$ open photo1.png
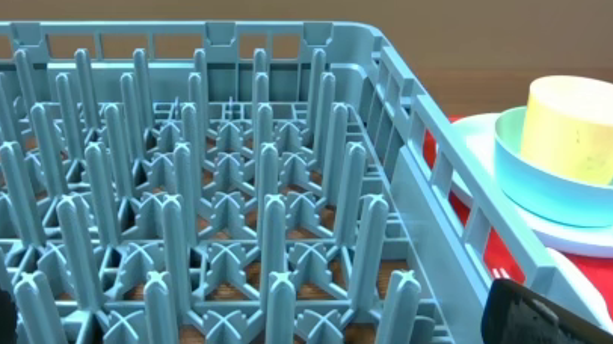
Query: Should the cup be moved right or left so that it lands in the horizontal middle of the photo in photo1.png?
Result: left
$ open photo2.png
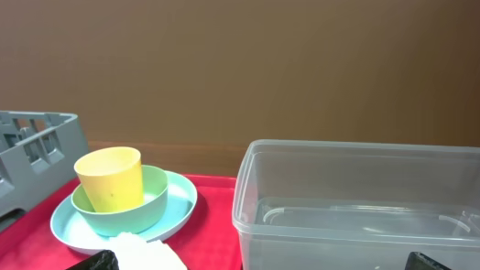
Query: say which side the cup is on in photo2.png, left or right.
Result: left
